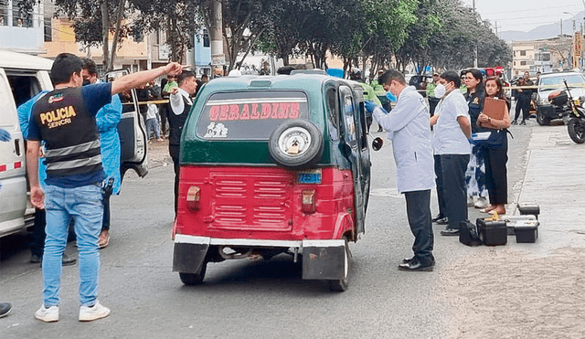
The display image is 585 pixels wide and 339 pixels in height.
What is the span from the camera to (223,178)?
23.4 feet

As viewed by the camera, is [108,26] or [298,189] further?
[108,26]

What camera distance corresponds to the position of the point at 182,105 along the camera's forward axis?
9977 mm

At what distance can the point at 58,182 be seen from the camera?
6.38m

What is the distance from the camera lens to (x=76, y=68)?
6.50m

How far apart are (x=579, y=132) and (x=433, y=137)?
12332 mm

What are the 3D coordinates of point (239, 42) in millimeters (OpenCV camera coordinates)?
(-1861, -4498, 30297)

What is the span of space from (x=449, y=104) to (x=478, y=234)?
60.9 inches

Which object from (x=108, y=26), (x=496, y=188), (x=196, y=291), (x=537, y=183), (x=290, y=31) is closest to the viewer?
(x=196, y=291)

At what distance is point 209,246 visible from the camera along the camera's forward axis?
7.27m

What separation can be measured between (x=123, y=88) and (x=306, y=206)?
175 cm

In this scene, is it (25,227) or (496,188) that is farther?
(496,188)

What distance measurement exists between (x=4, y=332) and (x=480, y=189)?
7512mm

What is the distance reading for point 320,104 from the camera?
7113 millimetres

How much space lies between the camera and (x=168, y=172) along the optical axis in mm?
17844

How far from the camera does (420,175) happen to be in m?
8.05

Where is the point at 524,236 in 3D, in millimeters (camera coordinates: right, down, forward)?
(2530, 729, 9344)

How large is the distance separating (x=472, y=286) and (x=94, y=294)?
10.6 ft

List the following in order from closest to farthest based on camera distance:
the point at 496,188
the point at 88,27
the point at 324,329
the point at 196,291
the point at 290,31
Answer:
the point at 324,329, the point at 196,291, the point at 496,188, the point at 88,27, the point at 290,31

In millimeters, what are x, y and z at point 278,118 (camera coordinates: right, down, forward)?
(-119, -429, 7168)

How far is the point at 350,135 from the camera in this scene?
7.72 metres

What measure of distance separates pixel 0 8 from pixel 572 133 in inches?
1063

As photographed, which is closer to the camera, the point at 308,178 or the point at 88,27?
the point at 308,178
